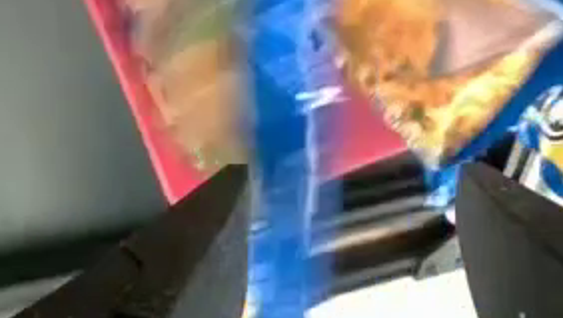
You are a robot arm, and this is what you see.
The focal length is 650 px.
(1) How far off is the surface at <542, 305> from whoever took this picture?
Solution: 78 millimeters.
(2) Quick check: how far is the surface at <78, 91> from the surface at <196, 229>?
Solution: 180 millimeters.
(3) Depth check: which is nearer the camera, the surface at <196, 229> or the surface at <170, 1>?
Solution: The surface at <196, 229>.
(4) distance camera the surface at <84, 81>
Solution: 243 millimeters.
